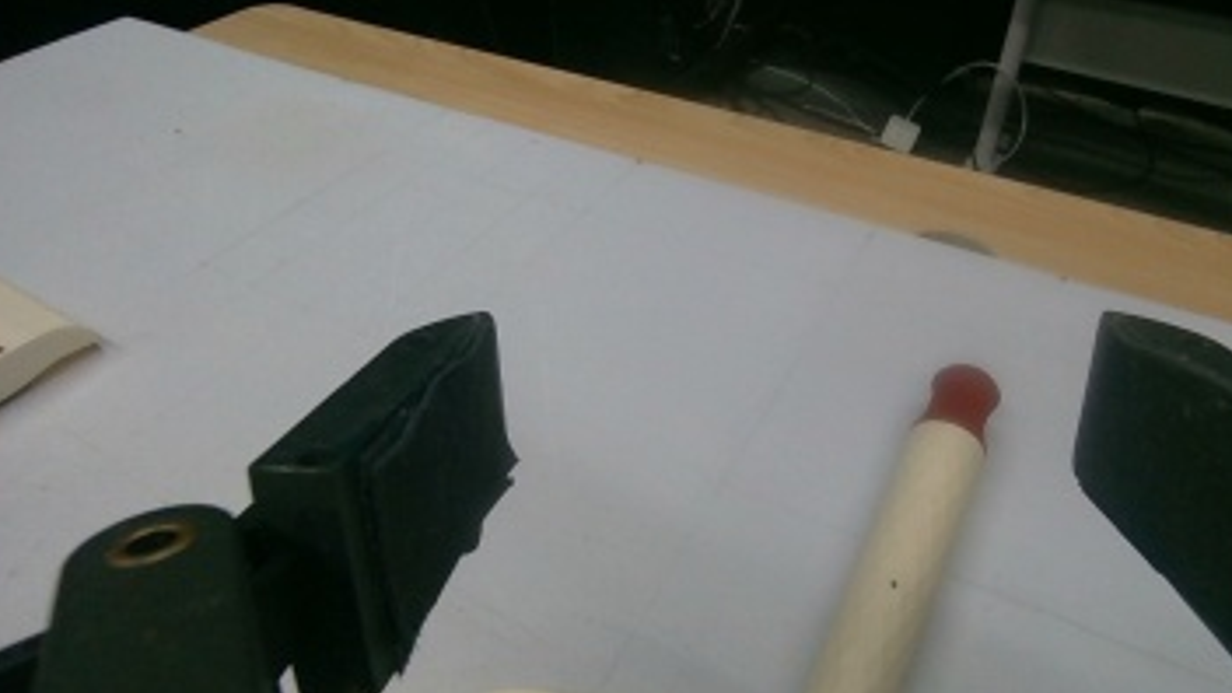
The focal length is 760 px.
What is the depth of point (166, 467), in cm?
23.9
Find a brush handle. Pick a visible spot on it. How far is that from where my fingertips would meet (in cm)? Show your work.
Where the fingertips would meet: pixel (790, 376), depth ≈ 11.2 cm
Brush handle: pixel (852, 691), depth ≈ 17.3 cm
Forward = object depth - fingertip depth = 17.3 - 11.2 = 6.1 cm
Right of the fingertips ≈ 1.9 cm
Down from the fingertips ≈ 7.5 cm
Distance = sqrt(forward^2 + right^2 + down^2) = sqrt(6.1^2 + 1.9^2 + 7.5^2) = 9.9 cm
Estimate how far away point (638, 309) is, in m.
0.296
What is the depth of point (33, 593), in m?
0.208
